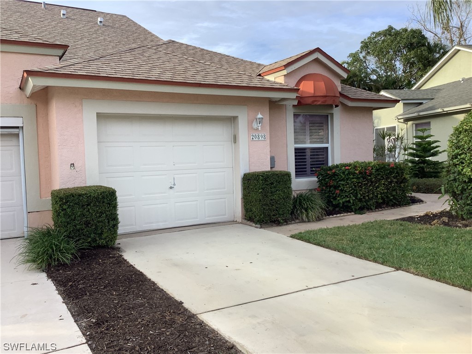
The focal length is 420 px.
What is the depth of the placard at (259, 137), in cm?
848.6
